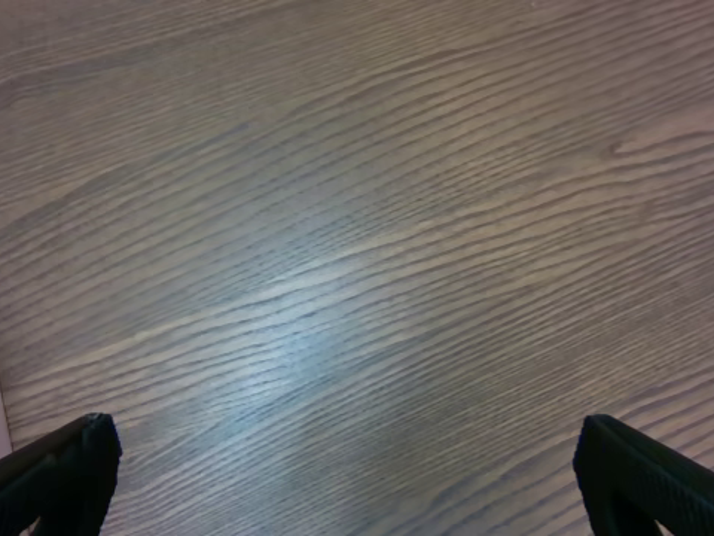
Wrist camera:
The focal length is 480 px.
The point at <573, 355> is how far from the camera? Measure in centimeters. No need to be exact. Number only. 33
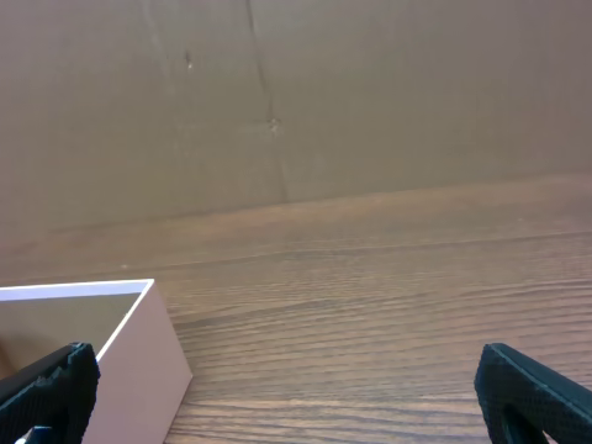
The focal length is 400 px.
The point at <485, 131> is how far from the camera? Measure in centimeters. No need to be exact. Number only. 57
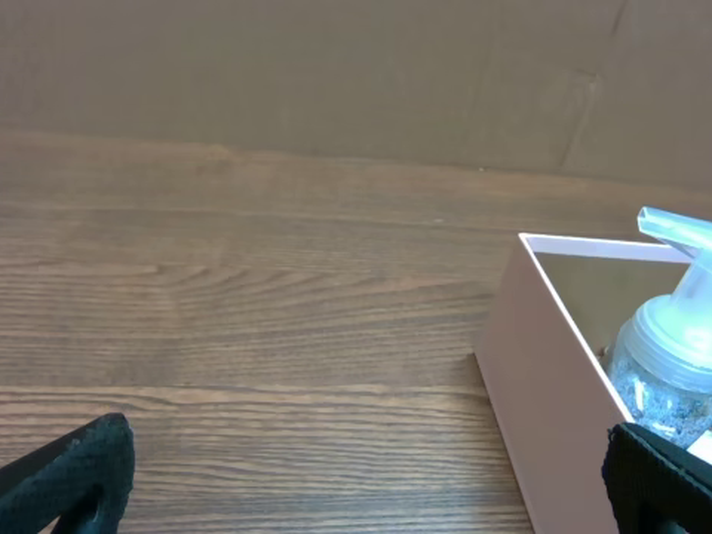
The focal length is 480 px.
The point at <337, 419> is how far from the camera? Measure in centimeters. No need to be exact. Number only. 29
